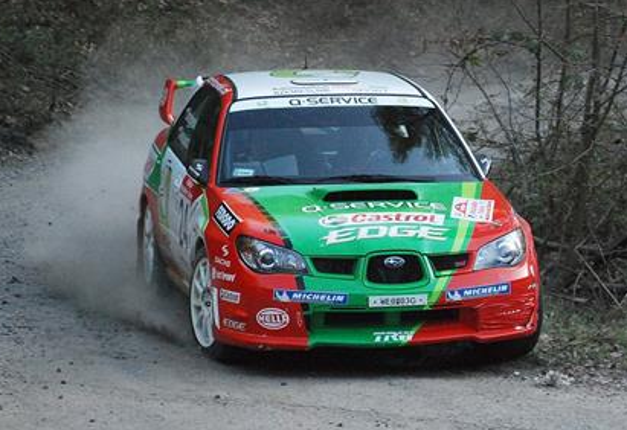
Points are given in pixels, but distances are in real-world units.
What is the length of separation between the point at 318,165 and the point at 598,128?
224 inches

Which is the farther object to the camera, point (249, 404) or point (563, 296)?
point (563, 296)

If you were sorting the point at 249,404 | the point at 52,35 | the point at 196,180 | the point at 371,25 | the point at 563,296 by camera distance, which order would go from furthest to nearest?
the point at 371,25 > the point at 52,35 > the point at 563,296 > the point at 196,180 > the point at 249,404

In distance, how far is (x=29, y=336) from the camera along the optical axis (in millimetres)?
20661

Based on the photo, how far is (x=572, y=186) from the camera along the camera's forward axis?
85.5ft

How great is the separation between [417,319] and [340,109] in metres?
2.92

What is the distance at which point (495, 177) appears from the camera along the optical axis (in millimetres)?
27140

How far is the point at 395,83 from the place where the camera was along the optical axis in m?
22.1

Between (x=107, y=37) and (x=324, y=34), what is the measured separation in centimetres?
621

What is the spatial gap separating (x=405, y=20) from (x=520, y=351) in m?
34.5

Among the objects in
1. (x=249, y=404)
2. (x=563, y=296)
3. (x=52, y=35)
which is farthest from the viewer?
(x=52, y=35)

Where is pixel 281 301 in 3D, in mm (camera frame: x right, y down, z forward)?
(-196, 527, 18073)

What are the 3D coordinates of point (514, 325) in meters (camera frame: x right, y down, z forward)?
(1.27, 0.70, 18.61)

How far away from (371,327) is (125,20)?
30.2 meters

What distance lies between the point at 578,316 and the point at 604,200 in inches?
153

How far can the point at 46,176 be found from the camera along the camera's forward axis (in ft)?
115

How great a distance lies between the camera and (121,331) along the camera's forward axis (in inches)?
826

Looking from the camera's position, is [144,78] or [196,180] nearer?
[196,180]

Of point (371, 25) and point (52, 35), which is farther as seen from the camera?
point (371, 25)

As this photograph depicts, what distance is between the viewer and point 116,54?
45.8 metres

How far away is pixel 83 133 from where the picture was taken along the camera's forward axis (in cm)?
3982

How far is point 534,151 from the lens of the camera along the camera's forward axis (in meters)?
26.6

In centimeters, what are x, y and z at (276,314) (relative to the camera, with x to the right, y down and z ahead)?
(-22, 61, 1812)
